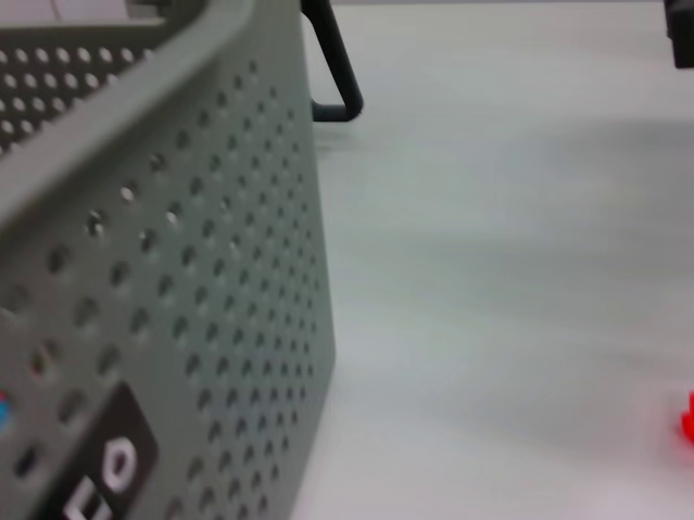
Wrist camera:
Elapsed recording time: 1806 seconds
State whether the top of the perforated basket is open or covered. Open
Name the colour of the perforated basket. The perforated basket is grey.
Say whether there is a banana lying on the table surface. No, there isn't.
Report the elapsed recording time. 1806 seconds
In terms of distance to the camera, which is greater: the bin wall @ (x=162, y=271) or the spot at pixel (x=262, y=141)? the spot at pixel (x=262, y=141)
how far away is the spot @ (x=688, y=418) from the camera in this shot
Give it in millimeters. approximately 231 millimeters
